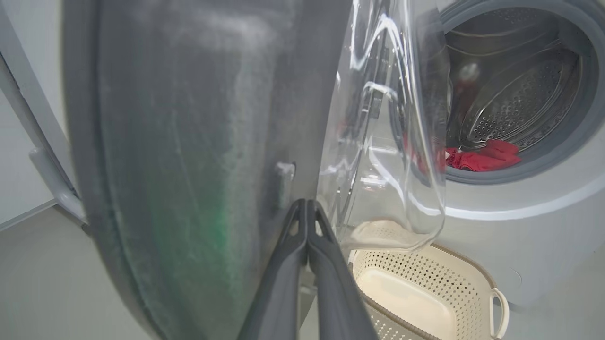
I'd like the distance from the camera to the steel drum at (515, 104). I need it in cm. 40.3 centimeters
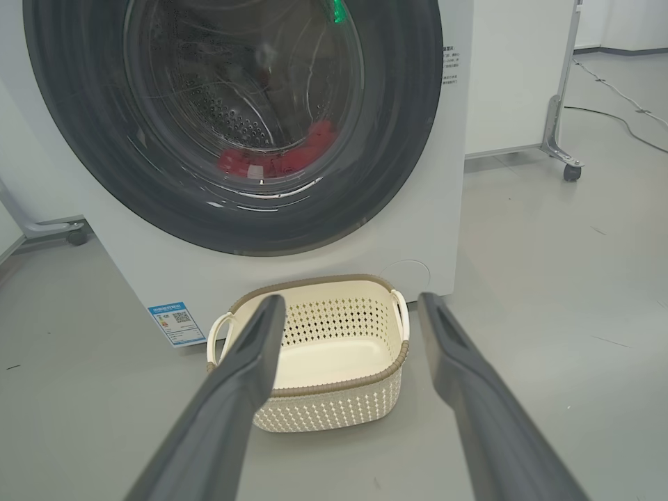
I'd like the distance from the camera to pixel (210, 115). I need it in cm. 51.8 centimeters
